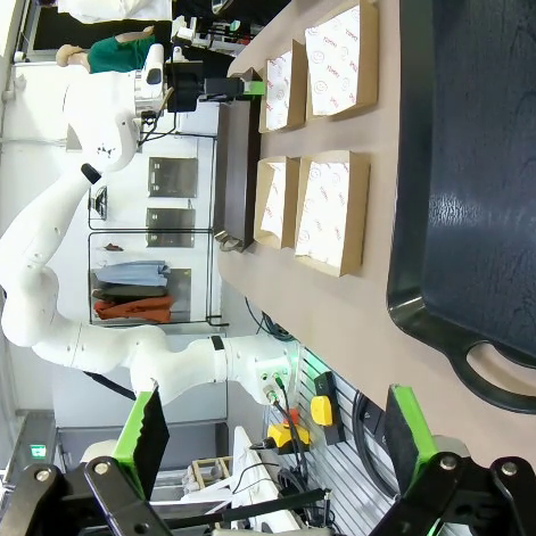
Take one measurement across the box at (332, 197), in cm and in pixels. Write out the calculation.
Physical size ≈ 14.9 cm
Opposite edges: (326, 273), (336, 150)
Size in the image = sqrt((336 - 326)^2 + (273 - 150)^2) = 123 px
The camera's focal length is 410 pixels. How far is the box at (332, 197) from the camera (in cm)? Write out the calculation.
Depth = focal length * physical size / size in the image = 410 * 14.9 / 123 = 49.7 cm
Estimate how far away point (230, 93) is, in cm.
64.3
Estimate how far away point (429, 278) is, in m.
0.352
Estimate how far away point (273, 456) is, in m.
1.065
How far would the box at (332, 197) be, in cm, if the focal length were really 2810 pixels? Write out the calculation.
Depth = focal length * physical size / size in the image = 2810 * 14.9 / 123 = 340.4 cm
